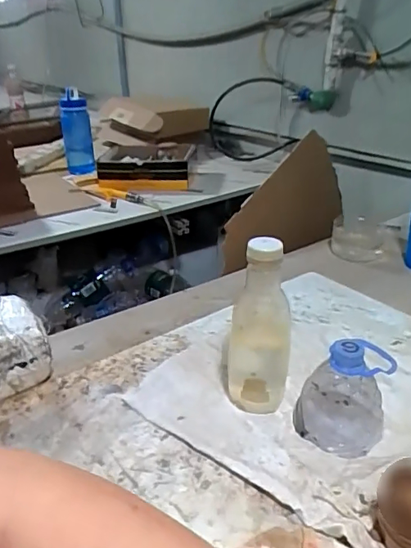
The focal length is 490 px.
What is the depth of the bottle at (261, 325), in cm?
58.9
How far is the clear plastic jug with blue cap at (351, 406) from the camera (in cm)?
56.0
